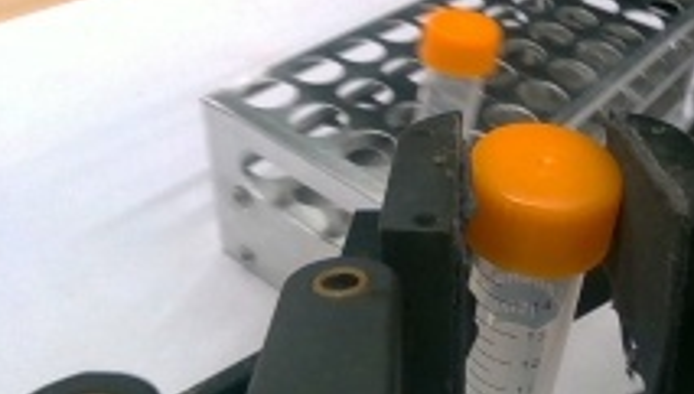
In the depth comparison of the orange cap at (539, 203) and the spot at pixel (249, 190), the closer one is the orange cap at (539, 203).
